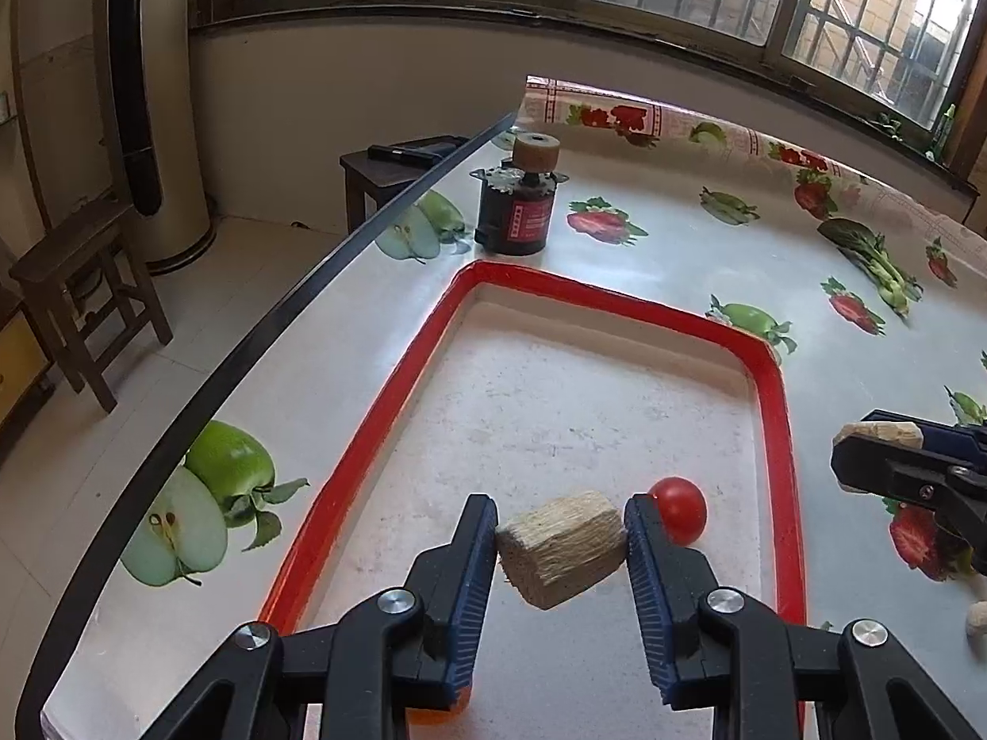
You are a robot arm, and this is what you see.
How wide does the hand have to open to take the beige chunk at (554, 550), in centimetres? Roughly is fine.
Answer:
~3 cm.
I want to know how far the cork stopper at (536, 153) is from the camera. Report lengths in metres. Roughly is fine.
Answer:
~0.32 m.
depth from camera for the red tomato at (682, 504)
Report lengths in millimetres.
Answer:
~209 mm.
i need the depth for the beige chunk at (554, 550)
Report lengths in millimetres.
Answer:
~110 mm.
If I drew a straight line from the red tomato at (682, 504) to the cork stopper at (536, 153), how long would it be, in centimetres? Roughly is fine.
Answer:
~26 cm.
